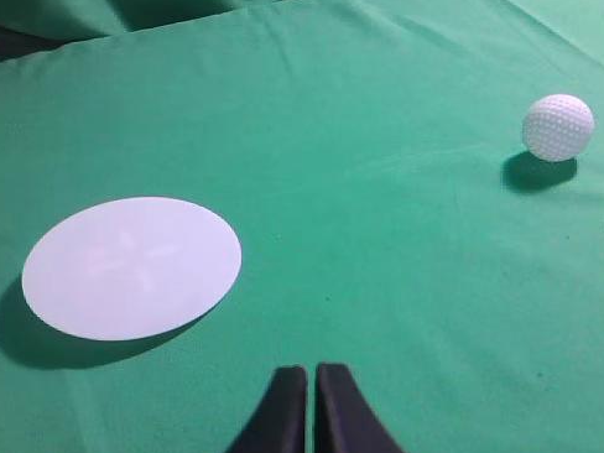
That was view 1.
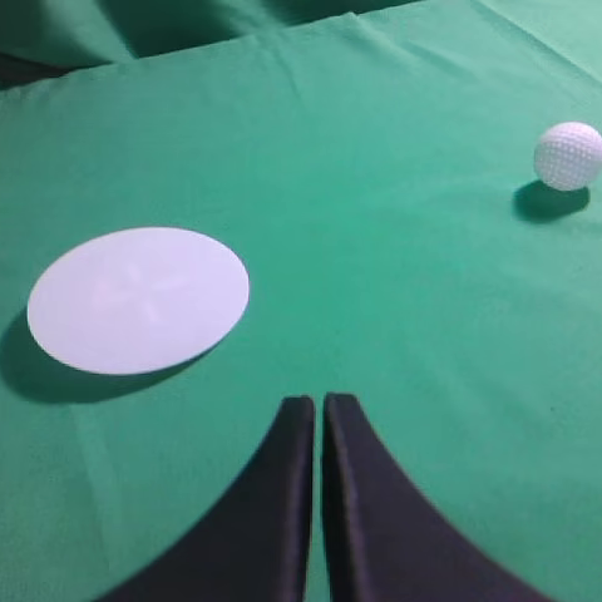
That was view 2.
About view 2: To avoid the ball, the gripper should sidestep left.
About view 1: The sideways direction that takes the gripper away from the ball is left.
